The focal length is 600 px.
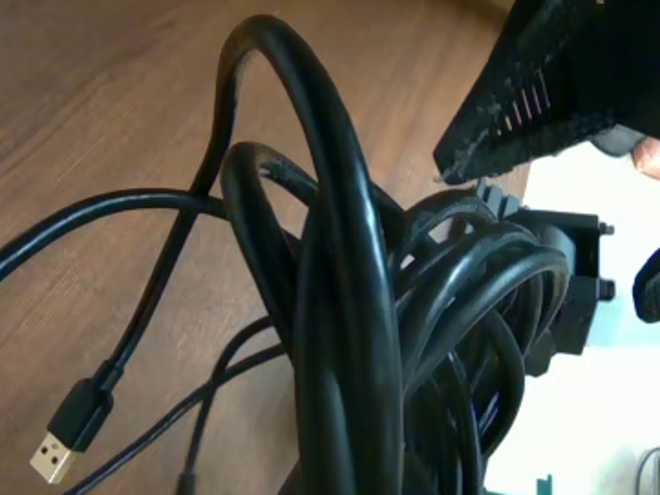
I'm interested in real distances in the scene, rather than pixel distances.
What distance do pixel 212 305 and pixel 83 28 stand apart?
0.271 meters

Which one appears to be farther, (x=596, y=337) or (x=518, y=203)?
(x=518, y=203)

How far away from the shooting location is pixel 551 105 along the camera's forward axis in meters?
0.200

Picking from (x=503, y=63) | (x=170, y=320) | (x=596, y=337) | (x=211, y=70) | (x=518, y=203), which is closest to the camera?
(x=503, y=63)

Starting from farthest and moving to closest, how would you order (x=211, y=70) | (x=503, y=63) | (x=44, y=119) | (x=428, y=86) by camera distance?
(x=428, y=86) → (x=211, y=70) → (x=44, y=119) → (x=503, y=63)

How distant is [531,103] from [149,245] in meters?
0.315

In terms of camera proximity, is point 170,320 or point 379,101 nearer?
point 170,320

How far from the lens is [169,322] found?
412 millimetres

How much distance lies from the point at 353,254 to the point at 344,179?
0.010 m

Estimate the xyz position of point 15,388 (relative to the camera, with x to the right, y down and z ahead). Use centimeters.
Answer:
(-18.4, 8.3, 35.7)

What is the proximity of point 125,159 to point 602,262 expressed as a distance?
1.143 feet

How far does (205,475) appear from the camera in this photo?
369 millimetres

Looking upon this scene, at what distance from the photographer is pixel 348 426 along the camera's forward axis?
6.9cm

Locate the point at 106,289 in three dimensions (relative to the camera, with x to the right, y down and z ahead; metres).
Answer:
(-0.149, 0.029, 0.408)

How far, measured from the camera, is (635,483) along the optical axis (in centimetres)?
156.3

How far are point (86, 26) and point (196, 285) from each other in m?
0.255

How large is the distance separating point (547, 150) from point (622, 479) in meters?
1.679

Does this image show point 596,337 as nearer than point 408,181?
Yes

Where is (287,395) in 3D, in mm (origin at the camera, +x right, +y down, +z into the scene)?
(-29, 104, 415)

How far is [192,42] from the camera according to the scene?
1.833 feet

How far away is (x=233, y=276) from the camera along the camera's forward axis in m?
0.448

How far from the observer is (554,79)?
196 mm

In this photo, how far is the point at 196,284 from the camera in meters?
0.434
